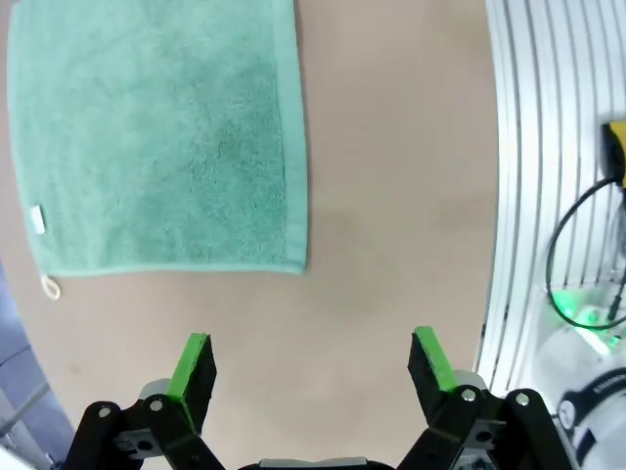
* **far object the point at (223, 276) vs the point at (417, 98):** the point at (223, 276)
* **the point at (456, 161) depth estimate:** 0.246 meters
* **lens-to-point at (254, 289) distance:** 0.306 meters
